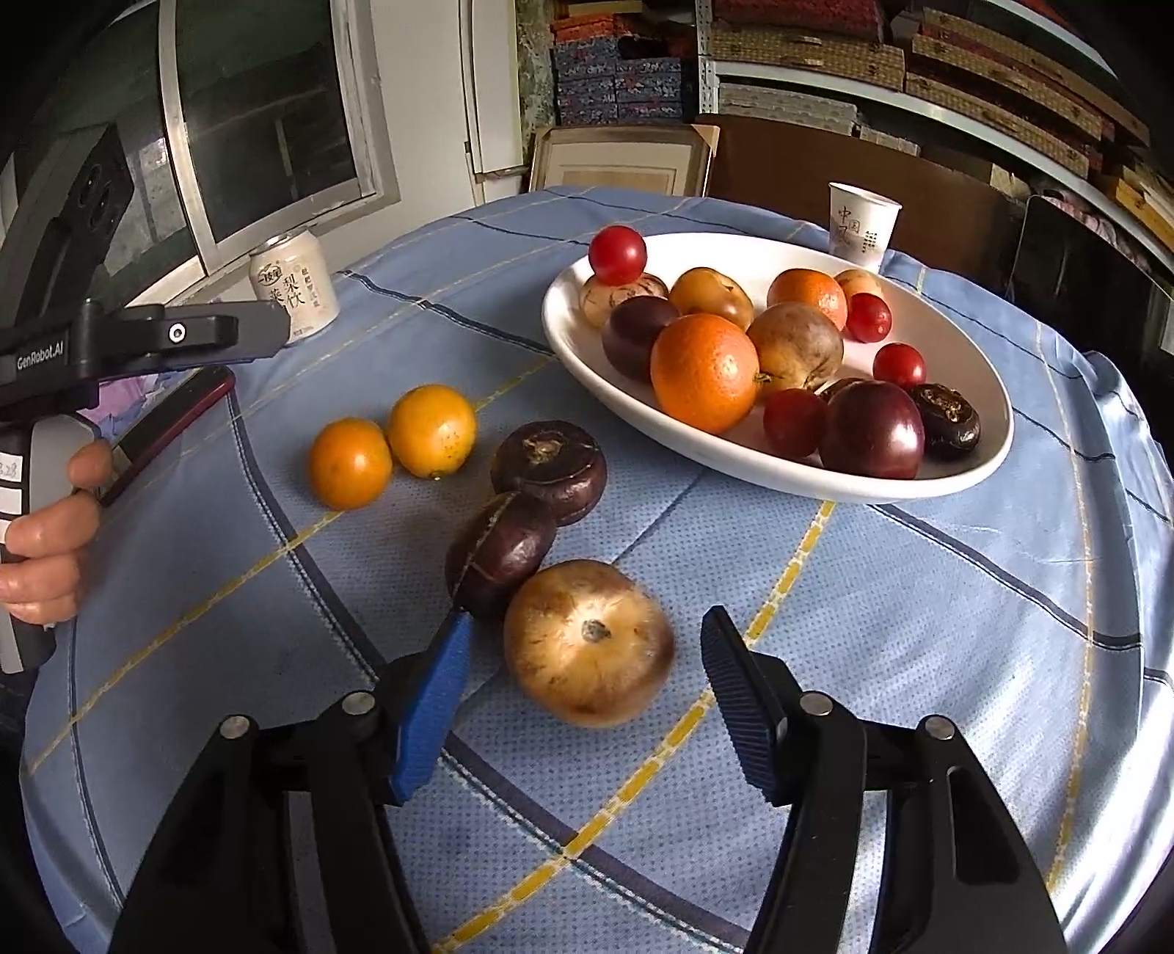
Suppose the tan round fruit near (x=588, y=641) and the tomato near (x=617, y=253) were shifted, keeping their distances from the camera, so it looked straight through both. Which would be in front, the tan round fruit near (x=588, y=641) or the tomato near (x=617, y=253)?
the tan round fruit
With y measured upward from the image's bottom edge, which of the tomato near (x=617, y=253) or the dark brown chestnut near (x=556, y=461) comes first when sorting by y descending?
the tomato
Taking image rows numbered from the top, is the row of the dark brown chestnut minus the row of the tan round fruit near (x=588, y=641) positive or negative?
negative
